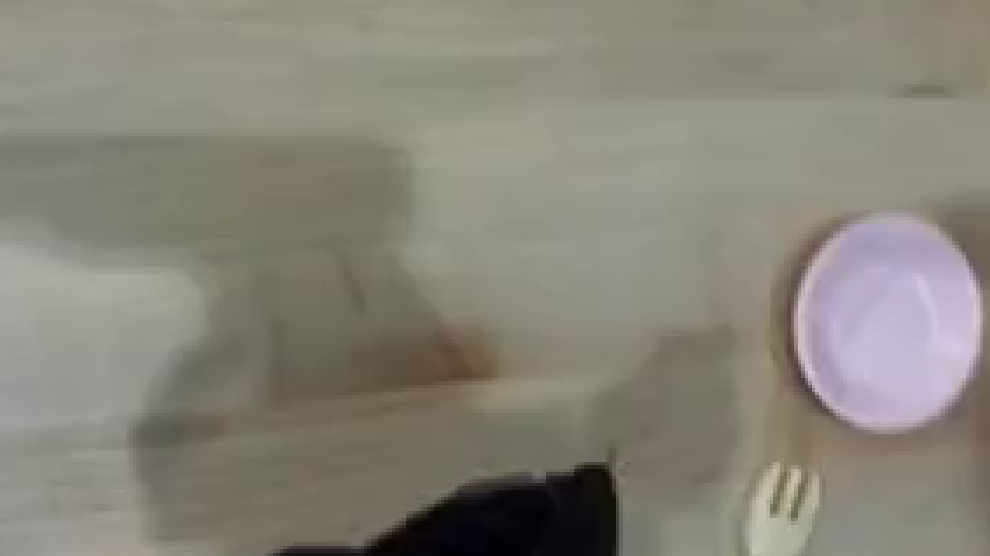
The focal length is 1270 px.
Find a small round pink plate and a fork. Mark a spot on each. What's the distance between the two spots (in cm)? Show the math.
Small round pink plate: at (890, 288), depth ≈ 47.1 cm
Fork: at (788, 491), depth ≈ 46.6 cm
Gap in the image plane ≈ 8.4 cm
Depth gap = 47.1 − 46.6 = 0.5 cm
Distance = √(gap in the image plane² + depth gap²) = √(8.4² + 0.5²) = 8.4 cm
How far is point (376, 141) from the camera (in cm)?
40.4
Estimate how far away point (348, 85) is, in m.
0.400
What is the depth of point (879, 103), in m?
0.470
